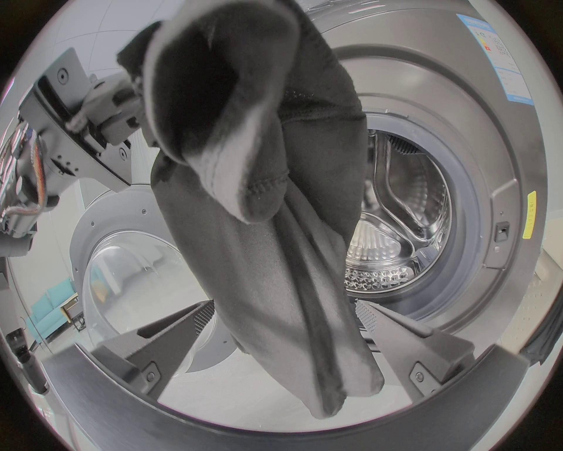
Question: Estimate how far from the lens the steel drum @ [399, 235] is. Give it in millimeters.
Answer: 390 millimeters.

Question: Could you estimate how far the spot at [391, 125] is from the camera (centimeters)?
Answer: 10.8 centimeters.

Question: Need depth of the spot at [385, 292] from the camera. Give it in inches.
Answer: 9.7 inches.

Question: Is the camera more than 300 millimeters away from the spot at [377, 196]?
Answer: Yes.

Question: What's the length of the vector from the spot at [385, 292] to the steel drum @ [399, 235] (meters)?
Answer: 0.233 meters.

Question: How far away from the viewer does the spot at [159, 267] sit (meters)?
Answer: 0.223 meters.

